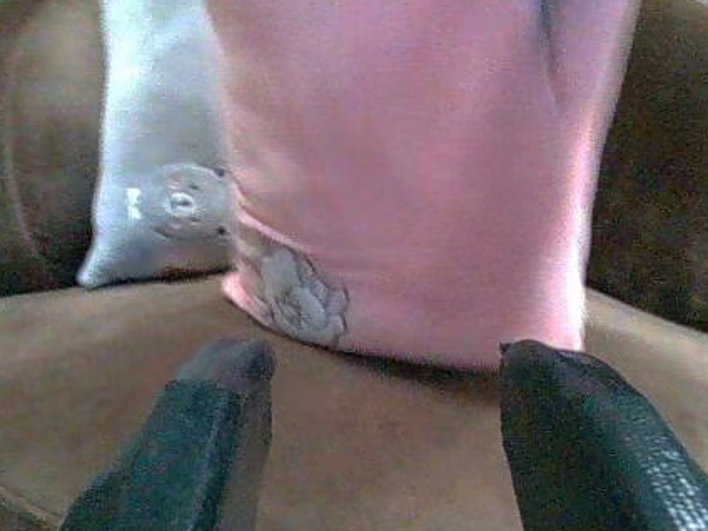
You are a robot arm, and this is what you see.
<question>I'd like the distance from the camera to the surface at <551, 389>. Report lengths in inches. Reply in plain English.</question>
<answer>Its depth is about 3 inches.</answer>
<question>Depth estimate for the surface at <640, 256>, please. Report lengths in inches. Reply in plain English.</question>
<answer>Looks like 27 inches.</answer>
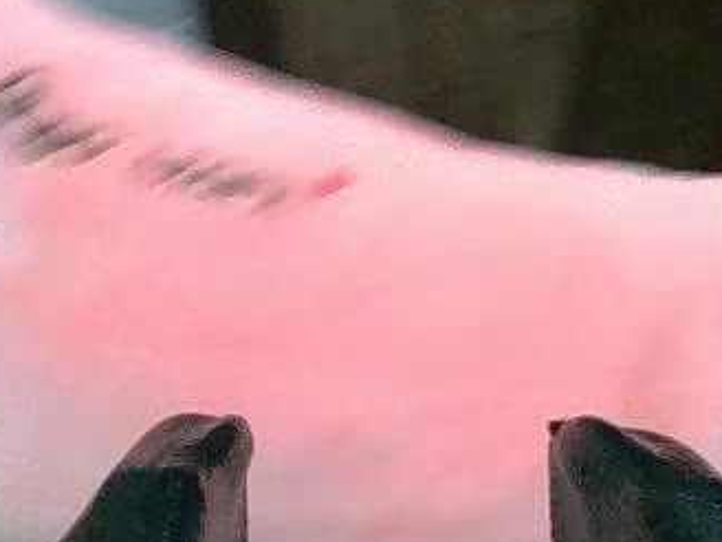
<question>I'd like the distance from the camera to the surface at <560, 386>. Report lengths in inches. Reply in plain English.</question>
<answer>Its depth is about 14 inches.</answer>
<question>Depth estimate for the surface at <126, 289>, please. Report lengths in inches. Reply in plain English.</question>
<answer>Looks like 14 inches.</answer>
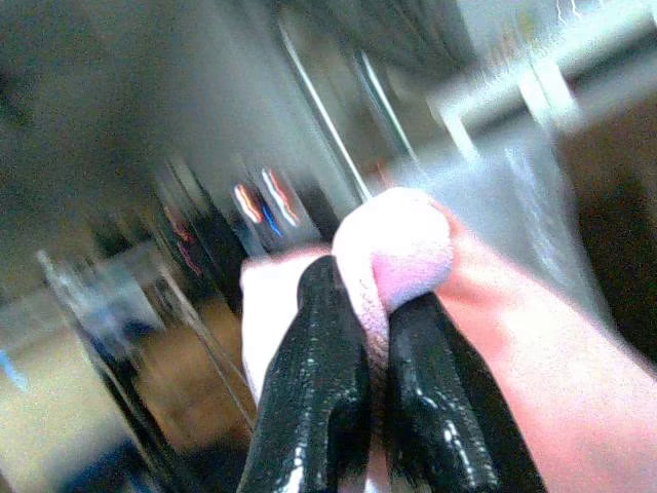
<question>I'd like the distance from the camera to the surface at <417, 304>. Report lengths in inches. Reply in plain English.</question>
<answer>Its depth is about 3 inches.</answer>
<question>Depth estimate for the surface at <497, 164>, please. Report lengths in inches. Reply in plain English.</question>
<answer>Looks like 19 inches.</answer>
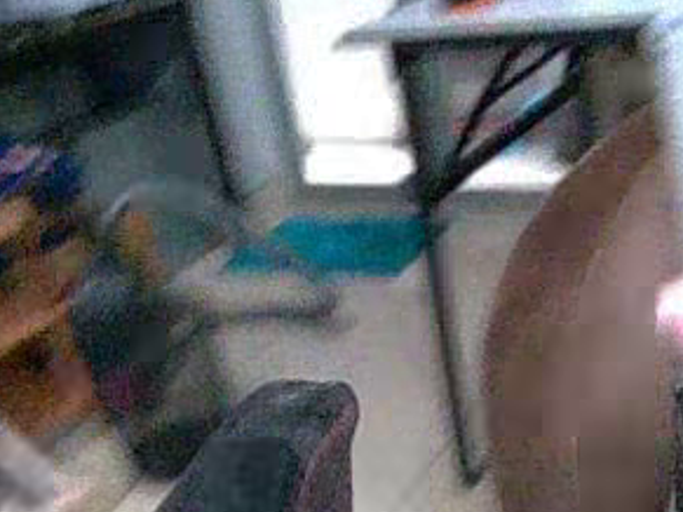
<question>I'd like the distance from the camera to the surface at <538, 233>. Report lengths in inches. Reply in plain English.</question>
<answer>Its depth is about 29 inches.</answer>
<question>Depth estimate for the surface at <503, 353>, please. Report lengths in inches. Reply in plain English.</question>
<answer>Looks like 27 inches.</answer>
